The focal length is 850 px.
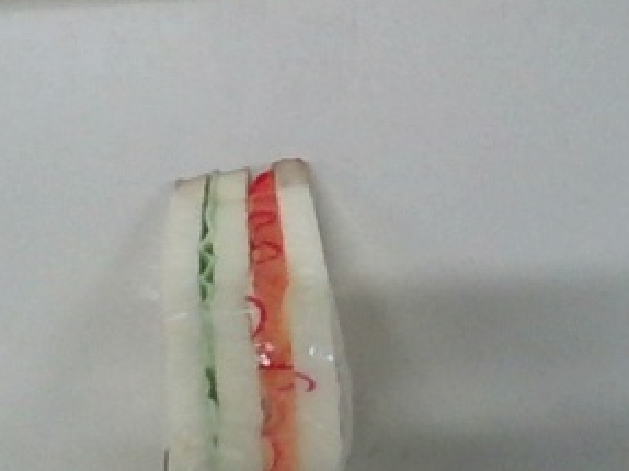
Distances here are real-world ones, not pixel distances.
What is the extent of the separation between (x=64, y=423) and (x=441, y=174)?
162mm

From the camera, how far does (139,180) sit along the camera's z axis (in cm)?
29.8

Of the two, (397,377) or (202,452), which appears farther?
(397,377)

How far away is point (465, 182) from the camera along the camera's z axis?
0.986 feet

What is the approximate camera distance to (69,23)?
0.29 metres

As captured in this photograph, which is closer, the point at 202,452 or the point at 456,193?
the point at 202,452

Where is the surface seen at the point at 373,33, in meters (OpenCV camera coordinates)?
(0.020, -0.070, 0.294)

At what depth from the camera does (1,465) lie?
307 mm

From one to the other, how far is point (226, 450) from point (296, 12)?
0.492 feet

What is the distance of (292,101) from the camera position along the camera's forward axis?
29.6 cm

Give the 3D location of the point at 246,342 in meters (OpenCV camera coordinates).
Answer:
(-0.020, 0.032, 0.252)

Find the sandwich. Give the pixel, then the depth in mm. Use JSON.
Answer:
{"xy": [255, 423], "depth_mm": 234}

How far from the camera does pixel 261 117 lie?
29.6cm

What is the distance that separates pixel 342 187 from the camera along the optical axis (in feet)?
0.98

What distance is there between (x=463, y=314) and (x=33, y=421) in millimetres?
160

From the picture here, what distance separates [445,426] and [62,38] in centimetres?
19.3

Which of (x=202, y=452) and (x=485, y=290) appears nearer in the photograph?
(x=202, y=452)

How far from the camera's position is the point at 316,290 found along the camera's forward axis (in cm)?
26.3
